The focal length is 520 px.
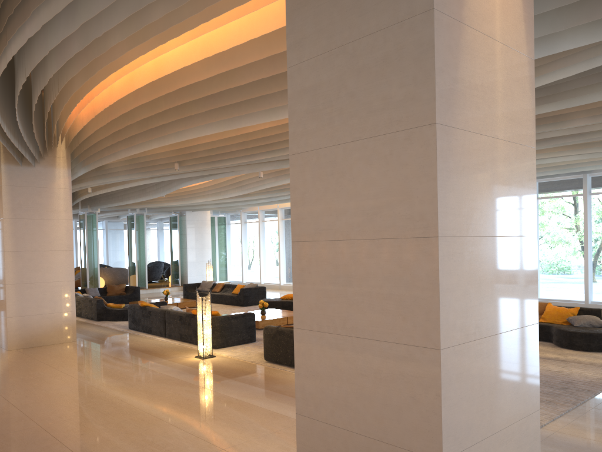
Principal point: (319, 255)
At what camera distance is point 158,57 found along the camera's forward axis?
631cm

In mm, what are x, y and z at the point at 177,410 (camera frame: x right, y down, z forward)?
(-1616, 1764, 5964)

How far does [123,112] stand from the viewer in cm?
759

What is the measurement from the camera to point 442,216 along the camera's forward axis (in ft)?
9.53

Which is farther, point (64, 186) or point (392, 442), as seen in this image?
point (64, 186)

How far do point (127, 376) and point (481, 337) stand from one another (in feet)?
19.6

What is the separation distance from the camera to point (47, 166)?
1036 centimetres

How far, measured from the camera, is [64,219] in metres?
10.6

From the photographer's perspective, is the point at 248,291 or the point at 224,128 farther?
the point at 248,291

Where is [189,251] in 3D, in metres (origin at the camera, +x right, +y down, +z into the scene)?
(-5.77, -0.20, 23.22)

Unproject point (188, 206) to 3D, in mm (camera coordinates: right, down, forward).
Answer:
(-5431, -2046, 21674)

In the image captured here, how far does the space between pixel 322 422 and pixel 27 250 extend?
8727mm

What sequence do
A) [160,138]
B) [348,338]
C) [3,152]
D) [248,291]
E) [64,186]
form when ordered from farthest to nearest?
[248,291] → [64,186] → [3,152] → [160,138] → [348,338]

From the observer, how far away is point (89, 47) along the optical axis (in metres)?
5.27

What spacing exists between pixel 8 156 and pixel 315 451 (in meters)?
9.15

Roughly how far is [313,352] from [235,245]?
2182 cm

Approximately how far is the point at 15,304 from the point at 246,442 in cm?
722

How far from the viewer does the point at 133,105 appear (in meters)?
7.33

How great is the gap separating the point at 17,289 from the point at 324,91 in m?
8.89

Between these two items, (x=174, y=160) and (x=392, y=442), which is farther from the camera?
(x=174, y=160)

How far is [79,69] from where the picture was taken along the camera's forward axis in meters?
5.53

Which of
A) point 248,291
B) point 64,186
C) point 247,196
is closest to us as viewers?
point 64,186

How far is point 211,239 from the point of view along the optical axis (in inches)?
966
